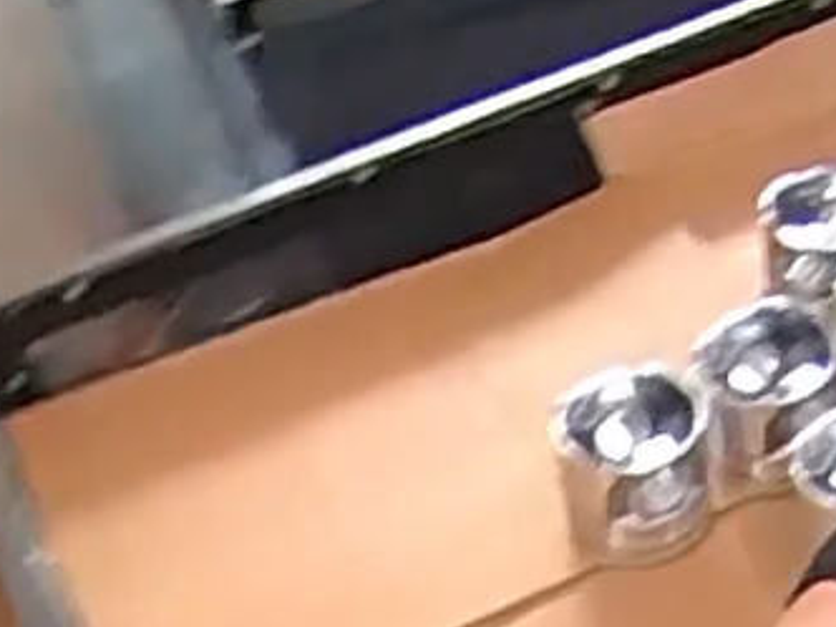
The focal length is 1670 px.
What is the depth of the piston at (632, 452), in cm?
107.3
